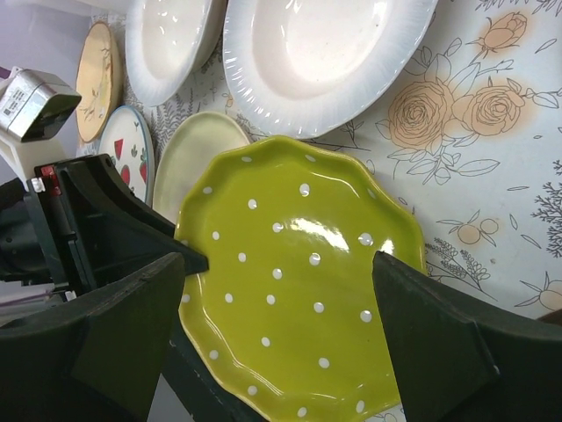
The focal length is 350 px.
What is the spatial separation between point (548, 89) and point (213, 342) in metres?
0.269

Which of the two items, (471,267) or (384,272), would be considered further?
(471,267)

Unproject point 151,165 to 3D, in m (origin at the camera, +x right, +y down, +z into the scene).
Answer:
(-0.163, -0.062, 0.433)

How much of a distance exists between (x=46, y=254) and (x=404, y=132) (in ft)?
0.820

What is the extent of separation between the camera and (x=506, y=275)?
17.5 cm

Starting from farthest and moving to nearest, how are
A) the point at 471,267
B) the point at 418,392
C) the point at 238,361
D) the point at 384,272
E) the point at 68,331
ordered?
the point at 238,361 → the point at 471,267 → the point at 384,272 → the point at 418,392 → the point at 68,331

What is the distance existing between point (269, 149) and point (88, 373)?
6.83 inches

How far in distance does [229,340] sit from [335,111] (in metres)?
0.191

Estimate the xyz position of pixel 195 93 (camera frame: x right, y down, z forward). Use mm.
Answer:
(-97, -137, 390)

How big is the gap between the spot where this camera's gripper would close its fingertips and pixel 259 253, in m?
0.106

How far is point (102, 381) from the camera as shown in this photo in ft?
0.266

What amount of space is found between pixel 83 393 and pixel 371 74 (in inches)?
7.63

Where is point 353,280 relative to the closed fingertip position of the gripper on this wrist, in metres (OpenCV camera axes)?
(0.047, 0.022, 0.069)

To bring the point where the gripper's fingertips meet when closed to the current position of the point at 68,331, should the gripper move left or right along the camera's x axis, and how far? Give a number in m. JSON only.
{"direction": "left", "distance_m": 0.041}

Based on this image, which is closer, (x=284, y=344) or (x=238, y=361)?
(x=284, y=344)

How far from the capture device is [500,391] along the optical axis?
63mm

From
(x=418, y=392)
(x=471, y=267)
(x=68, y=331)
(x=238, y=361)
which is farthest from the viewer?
(x=238, y=361)

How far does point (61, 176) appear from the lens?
0.227 meters

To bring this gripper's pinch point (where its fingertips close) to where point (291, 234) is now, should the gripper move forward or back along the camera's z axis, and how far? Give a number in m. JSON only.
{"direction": "forward", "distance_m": 0.090}

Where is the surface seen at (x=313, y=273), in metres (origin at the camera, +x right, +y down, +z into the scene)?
(0.022, 0.040, 0.233)

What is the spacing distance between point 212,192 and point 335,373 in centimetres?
15.3

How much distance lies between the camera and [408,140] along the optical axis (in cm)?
21.3

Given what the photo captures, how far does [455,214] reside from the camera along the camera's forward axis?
193 mm

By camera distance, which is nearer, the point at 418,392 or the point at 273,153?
the point at 418,392

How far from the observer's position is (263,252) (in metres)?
0.252

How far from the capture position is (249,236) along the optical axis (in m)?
0.256

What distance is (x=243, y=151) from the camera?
23.2cm
